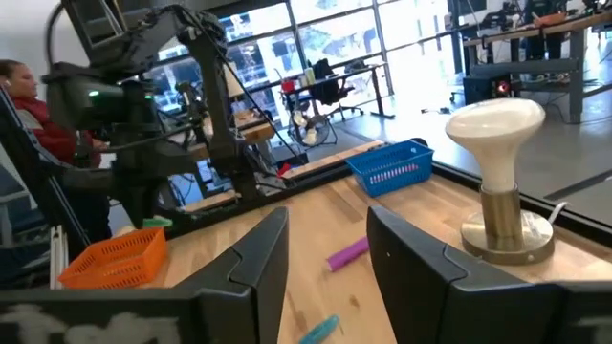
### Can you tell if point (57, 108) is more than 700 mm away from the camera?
No

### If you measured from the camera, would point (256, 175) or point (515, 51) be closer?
point (256, 175)

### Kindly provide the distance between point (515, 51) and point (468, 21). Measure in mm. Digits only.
739

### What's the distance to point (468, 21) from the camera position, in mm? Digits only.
3803

